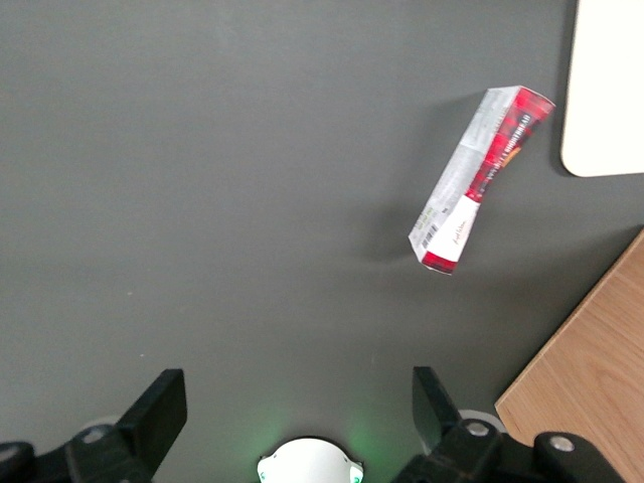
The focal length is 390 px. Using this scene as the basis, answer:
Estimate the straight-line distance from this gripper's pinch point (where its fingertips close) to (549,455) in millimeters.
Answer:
97

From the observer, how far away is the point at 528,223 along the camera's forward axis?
0.529 meters

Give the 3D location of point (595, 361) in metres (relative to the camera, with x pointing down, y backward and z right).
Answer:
(0.149, -0.502, 0.350)

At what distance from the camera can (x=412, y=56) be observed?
0.468 meters

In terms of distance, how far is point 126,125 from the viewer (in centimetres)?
50.8

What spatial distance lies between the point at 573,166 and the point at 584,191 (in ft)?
0.138

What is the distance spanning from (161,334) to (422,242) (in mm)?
428

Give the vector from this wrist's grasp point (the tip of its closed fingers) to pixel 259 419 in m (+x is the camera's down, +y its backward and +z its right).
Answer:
(0.244, -0.505, -0.101)

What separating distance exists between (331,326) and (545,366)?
12.67 inches

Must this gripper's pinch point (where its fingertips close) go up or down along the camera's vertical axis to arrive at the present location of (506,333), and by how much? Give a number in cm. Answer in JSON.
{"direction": "down", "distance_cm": 7.9}

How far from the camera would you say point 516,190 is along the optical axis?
0.514 meters

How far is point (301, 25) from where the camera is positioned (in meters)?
0.461

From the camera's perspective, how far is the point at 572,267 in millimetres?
547

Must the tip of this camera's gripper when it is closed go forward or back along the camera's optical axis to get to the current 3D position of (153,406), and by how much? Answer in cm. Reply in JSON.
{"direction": "back", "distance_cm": 4.3}

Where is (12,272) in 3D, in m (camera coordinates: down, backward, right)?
(0.039, -0.590, -0.475)

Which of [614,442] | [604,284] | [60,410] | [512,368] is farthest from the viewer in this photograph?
[60,410]

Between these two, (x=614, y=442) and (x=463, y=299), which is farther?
(x=463, y=299)

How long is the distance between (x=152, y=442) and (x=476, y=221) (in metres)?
0.495

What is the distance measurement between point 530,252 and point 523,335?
0.137 metres

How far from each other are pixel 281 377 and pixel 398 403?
0.199 metres

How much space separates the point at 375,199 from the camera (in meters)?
0.528

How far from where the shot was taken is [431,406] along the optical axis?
4.64 inches

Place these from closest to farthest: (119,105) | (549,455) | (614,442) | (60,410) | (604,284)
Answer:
(549,455)
(614,442)
(119,105)
(604,284)
(60,410)

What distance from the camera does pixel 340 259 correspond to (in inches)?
22.04

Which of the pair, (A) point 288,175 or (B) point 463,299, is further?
(B) point 463,299

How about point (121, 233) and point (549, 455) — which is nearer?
point (549, 455)

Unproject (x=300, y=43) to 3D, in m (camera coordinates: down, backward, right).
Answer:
(-0.244, -0.467, -0.029)
